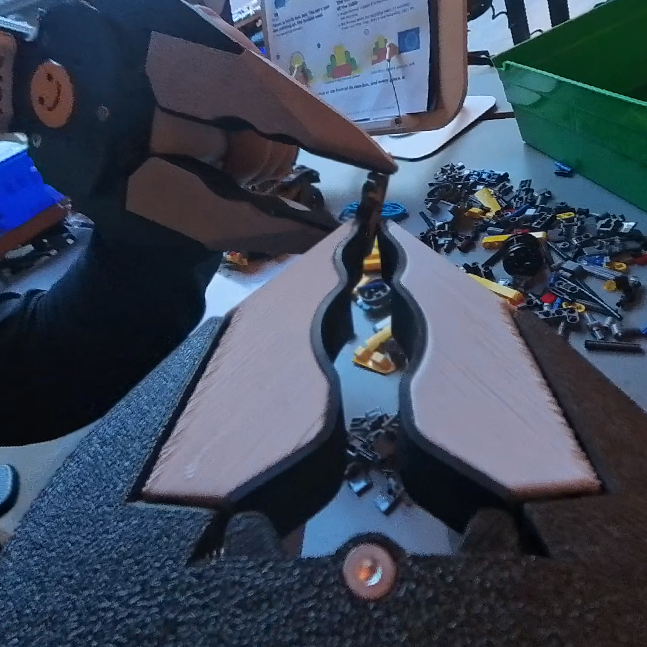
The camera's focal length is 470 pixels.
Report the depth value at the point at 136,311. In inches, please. 14.2 in
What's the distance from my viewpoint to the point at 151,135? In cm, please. 18.9 cm
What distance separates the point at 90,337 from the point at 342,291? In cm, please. 32.0 cm
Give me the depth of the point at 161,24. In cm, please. 16.1 cm
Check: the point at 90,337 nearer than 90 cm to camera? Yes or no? yes
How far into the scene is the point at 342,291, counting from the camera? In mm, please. 103 mm
